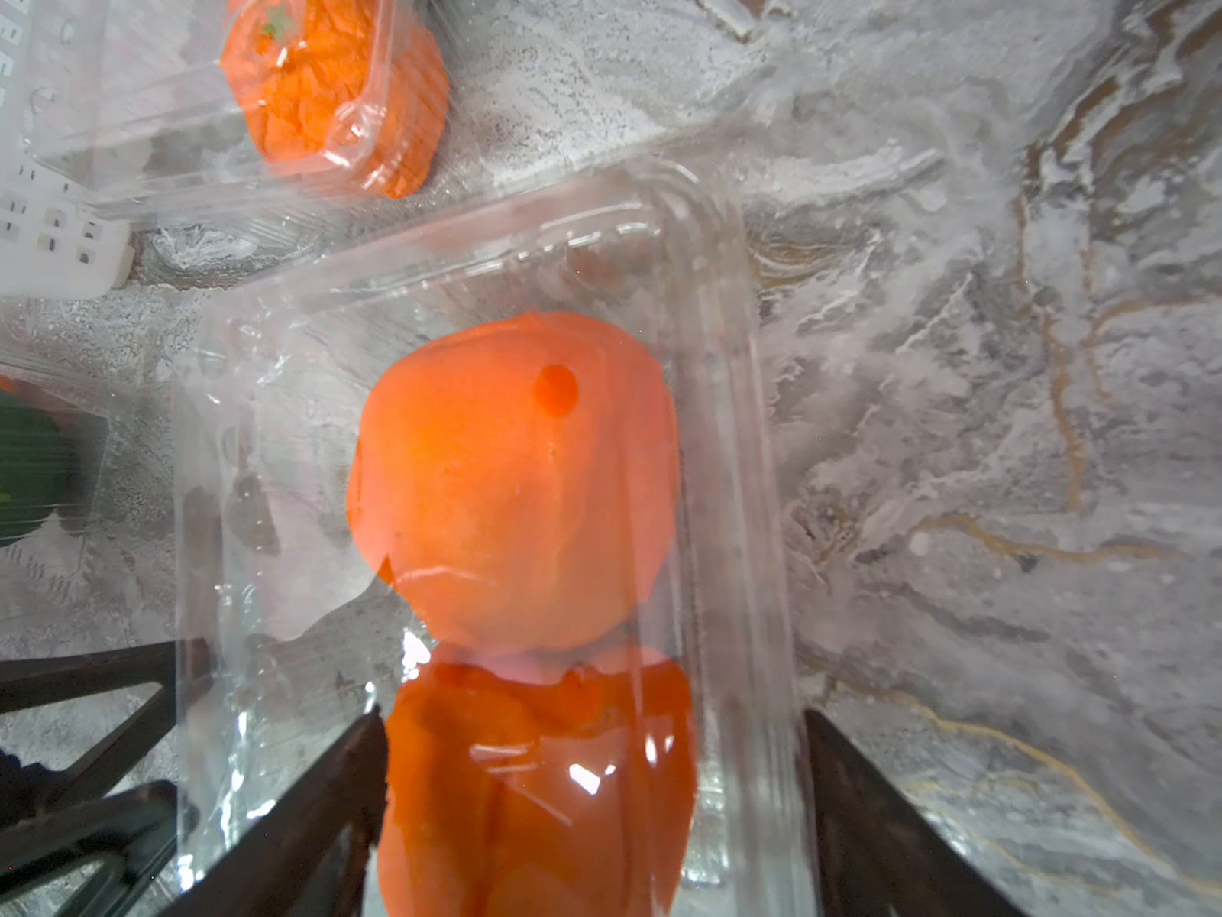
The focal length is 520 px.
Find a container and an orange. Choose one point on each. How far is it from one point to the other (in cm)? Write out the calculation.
Container: at (615, 253), depth ≈ 16.0 cm
Orange: at (544, 785), depth ≈ 9.4 cm
Offset across the image ≈ 11.5 cm
Depth offset = 16.0 - 9.4 = 6.6 cm
Total distance = √(offset across the image² + depth offset²) = √(11.5² + 6.6²) = 13.3 cm
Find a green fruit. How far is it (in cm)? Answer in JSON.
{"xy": [24, 472], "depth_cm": 22.4}
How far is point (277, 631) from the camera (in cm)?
19.9
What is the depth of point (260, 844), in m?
0.067
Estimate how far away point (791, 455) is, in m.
0.138
